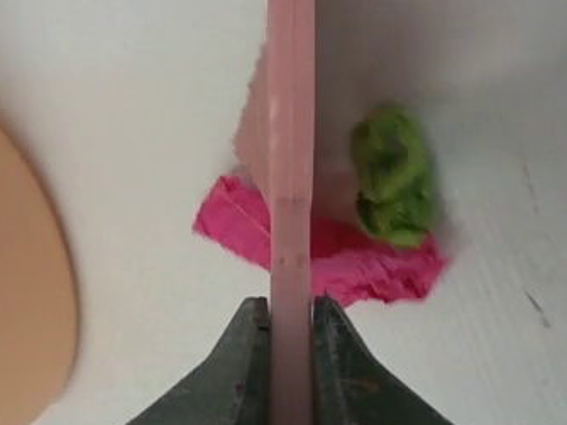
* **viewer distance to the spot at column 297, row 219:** 13 centimeters
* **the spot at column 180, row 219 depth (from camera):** 31 centimeters
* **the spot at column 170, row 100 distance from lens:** 30 centimeters
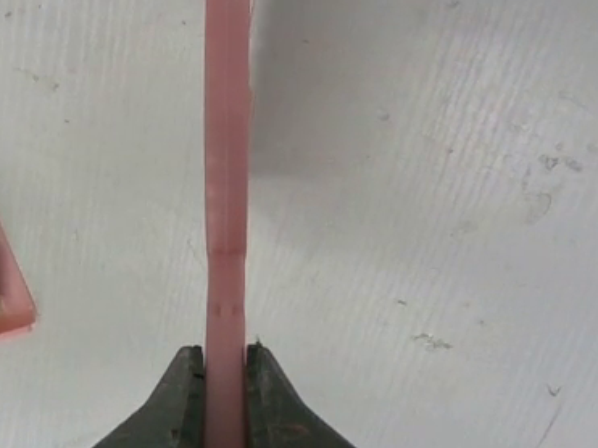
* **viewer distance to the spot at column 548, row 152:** 29 centimeters
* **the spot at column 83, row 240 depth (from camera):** 32 centimeters
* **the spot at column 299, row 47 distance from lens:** 29 centimeters
